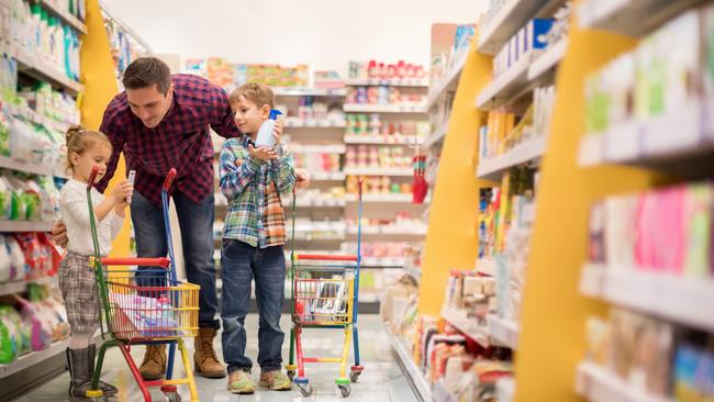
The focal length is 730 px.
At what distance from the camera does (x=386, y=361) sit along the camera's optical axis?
14.7 feet

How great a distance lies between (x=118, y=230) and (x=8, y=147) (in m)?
0.67

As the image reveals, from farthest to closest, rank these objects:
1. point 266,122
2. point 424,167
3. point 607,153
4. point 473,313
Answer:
point 424,167 → point 266,122 → point 473,313 → point 607,153

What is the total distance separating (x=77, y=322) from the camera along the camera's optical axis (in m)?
3.13

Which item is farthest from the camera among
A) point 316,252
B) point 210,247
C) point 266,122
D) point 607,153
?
point 316,252

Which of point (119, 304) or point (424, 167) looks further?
point (424, 167)

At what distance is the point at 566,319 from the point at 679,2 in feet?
2.16

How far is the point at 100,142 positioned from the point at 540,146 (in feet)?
6.71

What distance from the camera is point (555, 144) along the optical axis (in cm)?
152

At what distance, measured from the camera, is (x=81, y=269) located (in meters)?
3.18

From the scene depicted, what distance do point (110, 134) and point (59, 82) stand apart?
1130 mm

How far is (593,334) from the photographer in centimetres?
146

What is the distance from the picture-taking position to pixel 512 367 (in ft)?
7.24

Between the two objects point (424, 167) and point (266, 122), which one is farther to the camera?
point (424, 167)

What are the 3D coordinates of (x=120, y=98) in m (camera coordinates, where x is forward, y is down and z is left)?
(3.56, -0.50, 1.15)

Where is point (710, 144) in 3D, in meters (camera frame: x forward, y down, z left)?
(1.04, -0.08, -0.50)

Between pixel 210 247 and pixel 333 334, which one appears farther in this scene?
pixel 333 334

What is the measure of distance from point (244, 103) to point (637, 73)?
2351mm

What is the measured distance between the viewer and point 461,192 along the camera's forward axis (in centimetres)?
328

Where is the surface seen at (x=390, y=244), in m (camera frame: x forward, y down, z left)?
(7.95, 0.47, -0.36)

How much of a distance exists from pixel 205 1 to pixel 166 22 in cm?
52

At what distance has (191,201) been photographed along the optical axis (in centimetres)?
376

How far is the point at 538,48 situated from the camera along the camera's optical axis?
2.28m
